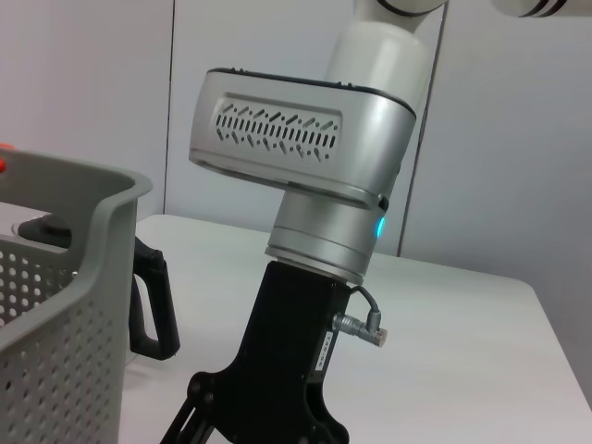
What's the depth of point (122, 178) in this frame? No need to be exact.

338 mm

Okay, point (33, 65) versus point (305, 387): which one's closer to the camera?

Point (305, 387)

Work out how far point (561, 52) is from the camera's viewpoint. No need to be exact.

752 mm

